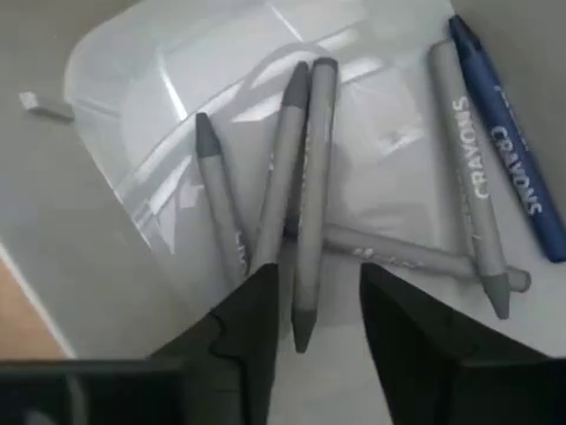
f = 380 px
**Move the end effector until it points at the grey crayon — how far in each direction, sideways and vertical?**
Shift it 0.3 centimetres left and 2.1 centimetres up.

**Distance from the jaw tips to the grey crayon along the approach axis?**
Something like 0.8 centimetres.

